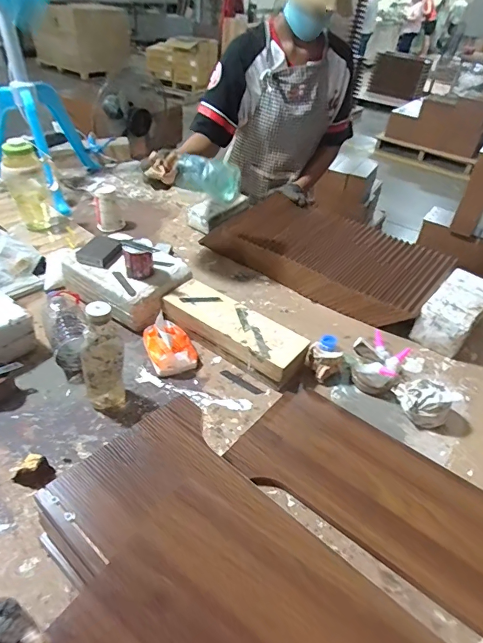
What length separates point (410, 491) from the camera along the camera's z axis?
700 mm

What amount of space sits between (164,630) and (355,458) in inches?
16.92

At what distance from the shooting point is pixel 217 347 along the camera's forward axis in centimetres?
92.9

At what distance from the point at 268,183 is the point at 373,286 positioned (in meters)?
0.582

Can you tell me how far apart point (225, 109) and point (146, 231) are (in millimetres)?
433

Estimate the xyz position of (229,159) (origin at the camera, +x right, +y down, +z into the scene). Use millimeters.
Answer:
(-40, -550, 1431)

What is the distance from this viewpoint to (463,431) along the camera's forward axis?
817mm

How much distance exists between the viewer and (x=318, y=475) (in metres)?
0.710

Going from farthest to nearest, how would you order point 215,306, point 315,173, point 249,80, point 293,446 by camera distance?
1. point 315,173
2. point 249,80
3. point 215,306
4. point 293,446

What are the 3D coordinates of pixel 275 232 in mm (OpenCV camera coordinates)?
(95, -252, 1186)

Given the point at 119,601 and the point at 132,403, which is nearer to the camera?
the point at 119,601

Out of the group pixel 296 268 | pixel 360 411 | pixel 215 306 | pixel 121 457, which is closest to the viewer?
pixel 121 457

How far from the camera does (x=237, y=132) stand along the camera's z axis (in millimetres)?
1345

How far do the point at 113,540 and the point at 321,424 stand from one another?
0.430m

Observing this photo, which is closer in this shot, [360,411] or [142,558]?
[142,558]

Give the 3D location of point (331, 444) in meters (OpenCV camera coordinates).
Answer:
(0.163, 0.223, 0.753)

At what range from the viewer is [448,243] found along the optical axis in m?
2.359

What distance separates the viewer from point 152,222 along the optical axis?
1.339 metres

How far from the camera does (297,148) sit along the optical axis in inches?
53.76

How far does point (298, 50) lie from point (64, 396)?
1.159 m

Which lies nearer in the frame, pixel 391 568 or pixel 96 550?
pixel 96 550

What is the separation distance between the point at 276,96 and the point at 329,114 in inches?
8.27

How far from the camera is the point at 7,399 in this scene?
0.765m
